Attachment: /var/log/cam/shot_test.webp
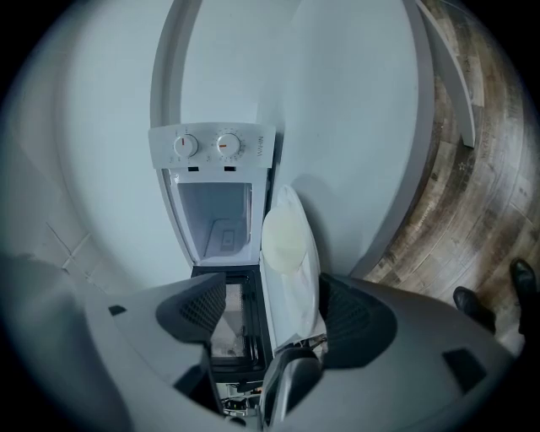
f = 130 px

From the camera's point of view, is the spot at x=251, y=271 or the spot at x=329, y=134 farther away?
spot at x=251, y=271
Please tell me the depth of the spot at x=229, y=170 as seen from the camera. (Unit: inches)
10.1
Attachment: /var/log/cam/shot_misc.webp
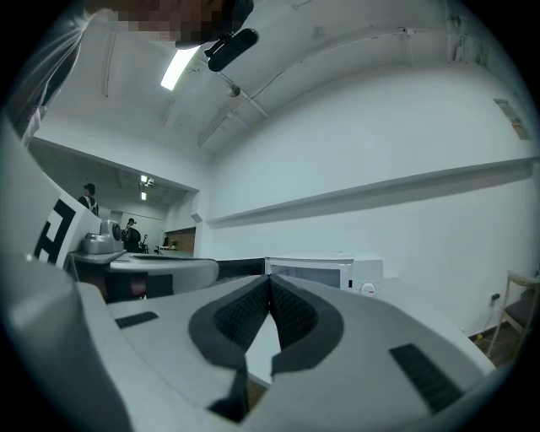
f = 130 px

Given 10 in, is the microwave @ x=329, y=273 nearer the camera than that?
no
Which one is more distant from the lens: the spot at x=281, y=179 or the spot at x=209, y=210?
spot at x=209, y=210
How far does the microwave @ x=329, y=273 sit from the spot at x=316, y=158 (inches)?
41.2
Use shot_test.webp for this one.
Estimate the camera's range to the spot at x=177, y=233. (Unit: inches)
12.2
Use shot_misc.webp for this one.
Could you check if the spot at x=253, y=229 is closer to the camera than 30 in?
no
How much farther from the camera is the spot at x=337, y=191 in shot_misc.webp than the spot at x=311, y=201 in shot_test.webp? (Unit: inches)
32.4
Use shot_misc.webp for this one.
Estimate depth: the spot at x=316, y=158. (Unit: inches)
43.5
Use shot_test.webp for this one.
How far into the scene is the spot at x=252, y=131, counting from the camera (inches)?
7.6
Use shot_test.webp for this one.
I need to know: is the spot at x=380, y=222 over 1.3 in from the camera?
yes
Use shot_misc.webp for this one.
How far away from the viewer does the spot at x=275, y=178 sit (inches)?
53.9
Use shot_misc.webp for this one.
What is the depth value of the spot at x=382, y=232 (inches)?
31.0
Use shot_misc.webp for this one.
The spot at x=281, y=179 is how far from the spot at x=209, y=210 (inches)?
63.6
